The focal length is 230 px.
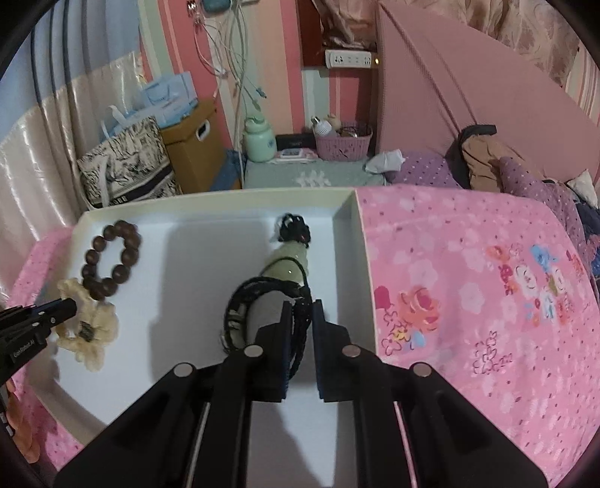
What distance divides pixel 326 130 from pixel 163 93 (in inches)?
22.58

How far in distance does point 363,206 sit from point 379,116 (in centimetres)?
57.5

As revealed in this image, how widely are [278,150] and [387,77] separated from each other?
46.5 centimetres

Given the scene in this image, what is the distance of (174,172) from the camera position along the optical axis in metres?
0.576

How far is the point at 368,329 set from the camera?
121 mm

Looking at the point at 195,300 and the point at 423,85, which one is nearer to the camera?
the point at 195,300

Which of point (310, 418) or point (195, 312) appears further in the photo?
point (195, 312)

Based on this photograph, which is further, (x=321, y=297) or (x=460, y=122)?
(x=460, y=122)

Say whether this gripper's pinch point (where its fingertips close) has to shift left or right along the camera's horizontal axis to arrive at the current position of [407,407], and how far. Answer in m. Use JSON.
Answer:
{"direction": "right", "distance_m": 0.033}

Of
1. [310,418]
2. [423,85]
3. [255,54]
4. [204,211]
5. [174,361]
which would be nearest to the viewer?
[310,418]

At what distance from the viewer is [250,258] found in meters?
0.185

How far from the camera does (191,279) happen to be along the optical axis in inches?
6.96

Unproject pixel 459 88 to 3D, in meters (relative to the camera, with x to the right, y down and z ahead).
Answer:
(0.516, -0.513, 0.484)

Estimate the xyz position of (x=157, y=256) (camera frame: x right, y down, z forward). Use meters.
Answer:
(-0.138, 0.009, 0.192)

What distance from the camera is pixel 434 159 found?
65.4 cm

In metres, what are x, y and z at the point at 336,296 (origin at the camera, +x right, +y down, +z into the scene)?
(0.026, 0.036, 0.163)

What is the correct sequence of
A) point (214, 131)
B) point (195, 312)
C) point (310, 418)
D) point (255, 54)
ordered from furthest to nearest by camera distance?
point (214, 131) > point (255, 54) > point (195, 312) > point (310, 418)

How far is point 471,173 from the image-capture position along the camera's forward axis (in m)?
0.563

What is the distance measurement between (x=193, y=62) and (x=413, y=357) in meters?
0.915

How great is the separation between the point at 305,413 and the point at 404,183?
2.068 ft

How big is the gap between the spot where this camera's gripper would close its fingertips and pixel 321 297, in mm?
37

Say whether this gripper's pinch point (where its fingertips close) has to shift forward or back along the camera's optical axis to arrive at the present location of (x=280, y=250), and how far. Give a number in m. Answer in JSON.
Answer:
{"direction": "forward", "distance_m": 0.047}

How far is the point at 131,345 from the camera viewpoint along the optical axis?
14.2 cm

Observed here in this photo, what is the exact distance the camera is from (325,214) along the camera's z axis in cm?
20.0

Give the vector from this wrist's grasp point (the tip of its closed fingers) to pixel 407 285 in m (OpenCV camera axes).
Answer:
(0.080, -0.007, 0.031)

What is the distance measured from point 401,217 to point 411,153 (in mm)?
610

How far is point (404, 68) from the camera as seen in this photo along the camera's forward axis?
47.2 centimetres
